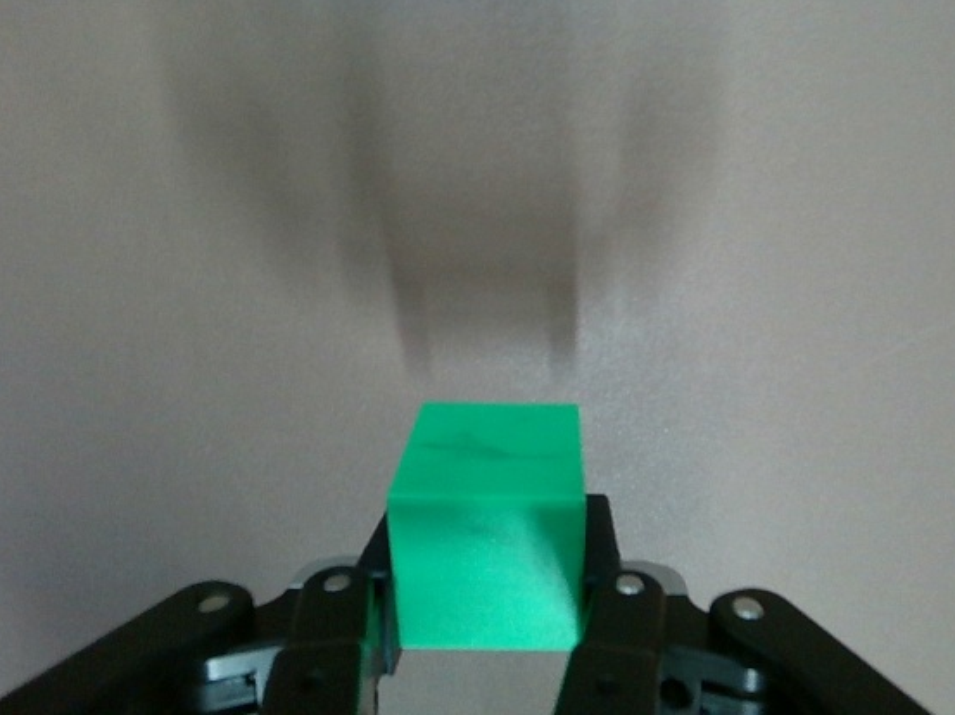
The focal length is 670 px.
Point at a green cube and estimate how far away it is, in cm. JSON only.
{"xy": [491, 534], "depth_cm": 11.4}
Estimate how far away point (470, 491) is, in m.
0.11
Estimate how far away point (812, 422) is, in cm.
20.6
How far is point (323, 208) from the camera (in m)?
0.18
